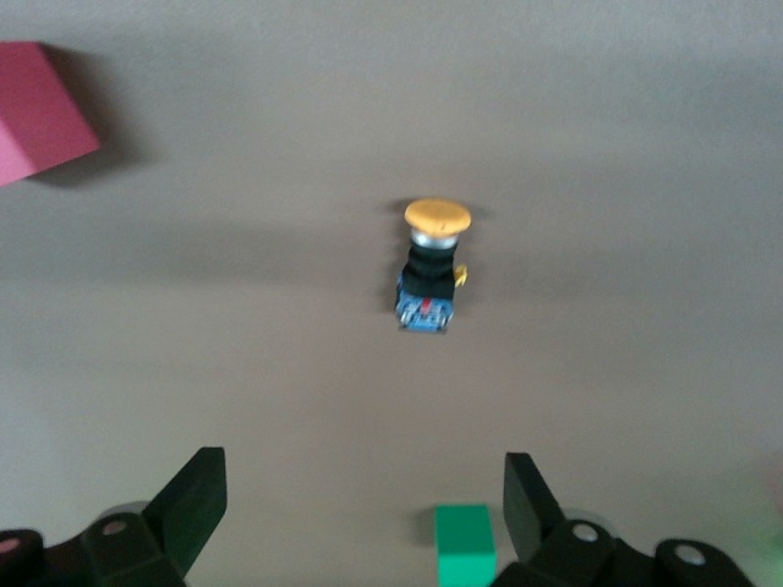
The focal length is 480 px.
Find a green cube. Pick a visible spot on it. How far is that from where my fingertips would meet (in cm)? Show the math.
Where the fingertips would meet: at (365, 478), depth ≈ 16.4 cm
Green cube: at (463, 526), depth ≈ 42.1 cm
Ahead = object depth - fingertip depth = 42.1 - 16.4 = 25.7 cm
Right of the fingertips ≈ 7.1 cm
Down from the fingertips ≈ 14.1 cm
Distance = √(ahead² + right² + down²) = √(25.7² + 7.1² + 14.1²) = 30.2 cm
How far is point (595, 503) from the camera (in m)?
0.434
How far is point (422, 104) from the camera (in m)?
0.268
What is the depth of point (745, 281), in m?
0.321
